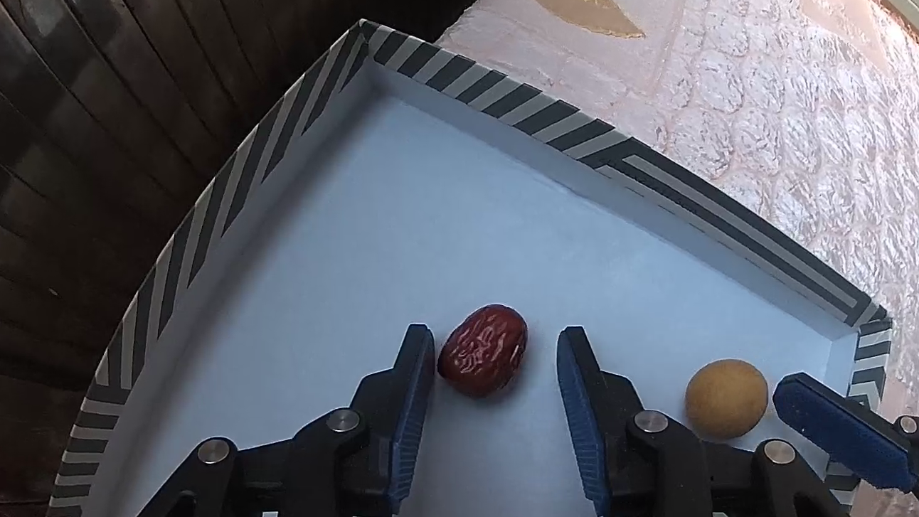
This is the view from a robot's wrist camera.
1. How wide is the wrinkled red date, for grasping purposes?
I'd say 2.8 cm.
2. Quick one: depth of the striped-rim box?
The camera is 13.3 cm from the striped-rim box.
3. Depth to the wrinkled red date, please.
It's about 11.5 cm away.
